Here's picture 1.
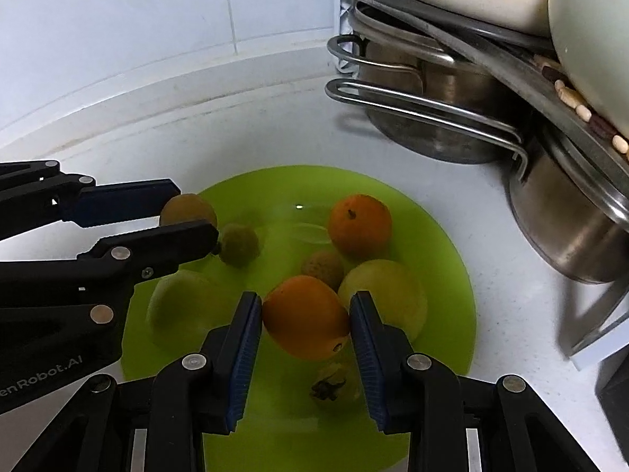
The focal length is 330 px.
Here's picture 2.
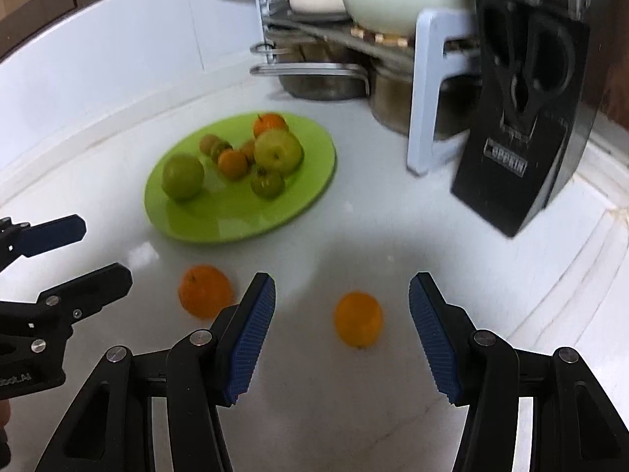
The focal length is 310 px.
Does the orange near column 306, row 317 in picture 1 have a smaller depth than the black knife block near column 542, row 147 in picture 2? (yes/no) yes
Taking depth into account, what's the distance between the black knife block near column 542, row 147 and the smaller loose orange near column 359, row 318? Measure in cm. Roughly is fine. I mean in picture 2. ~18 cm
